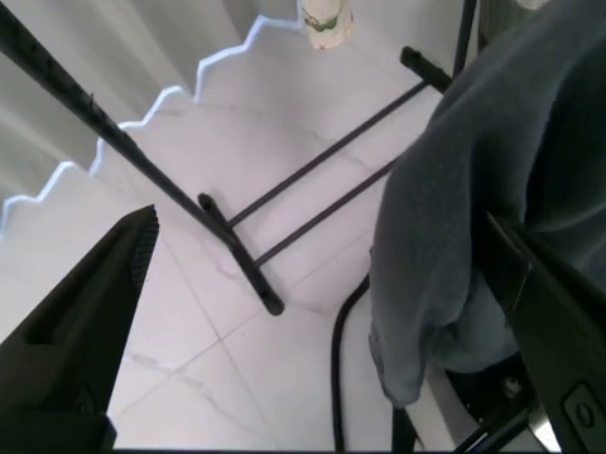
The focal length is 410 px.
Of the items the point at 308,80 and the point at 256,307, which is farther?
the point at 308,80

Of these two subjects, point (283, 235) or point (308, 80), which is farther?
point (308, 80)

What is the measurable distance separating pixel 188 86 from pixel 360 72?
1.799 ft

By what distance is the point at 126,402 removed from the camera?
38.52 inches

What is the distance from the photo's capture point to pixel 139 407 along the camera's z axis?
0.967m

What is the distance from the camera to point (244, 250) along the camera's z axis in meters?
1.063

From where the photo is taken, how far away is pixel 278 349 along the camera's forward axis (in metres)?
0.967

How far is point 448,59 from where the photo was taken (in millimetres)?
1186

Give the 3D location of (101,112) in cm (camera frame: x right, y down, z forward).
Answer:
(-29.4, -16.6, 58.0)

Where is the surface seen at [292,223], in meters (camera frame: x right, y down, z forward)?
(-0.029, -0.007, 1.086)

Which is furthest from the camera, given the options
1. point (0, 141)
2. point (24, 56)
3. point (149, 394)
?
point (0, 141)

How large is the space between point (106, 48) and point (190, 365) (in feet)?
2.972

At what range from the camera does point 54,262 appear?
3.887ft

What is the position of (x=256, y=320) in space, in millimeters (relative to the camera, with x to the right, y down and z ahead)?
(-114, 234, 1004)

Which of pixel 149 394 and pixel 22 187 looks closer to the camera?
pixel 149 394

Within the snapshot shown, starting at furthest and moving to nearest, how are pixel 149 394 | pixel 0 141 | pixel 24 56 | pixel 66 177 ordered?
pixel 66 177, pixel 0 141, pixel 149 394, pixel 24 56

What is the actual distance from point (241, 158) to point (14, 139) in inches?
26.84

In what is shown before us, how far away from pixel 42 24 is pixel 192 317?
0.834 metres

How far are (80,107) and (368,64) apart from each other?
916 millimetres

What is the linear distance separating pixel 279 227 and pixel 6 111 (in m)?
0.816

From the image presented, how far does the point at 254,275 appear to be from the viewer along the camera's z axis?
1026 millimetres

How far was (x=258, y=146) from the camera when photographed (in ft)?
3.950

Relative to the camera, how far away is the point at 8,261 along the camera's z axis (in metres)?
1.217
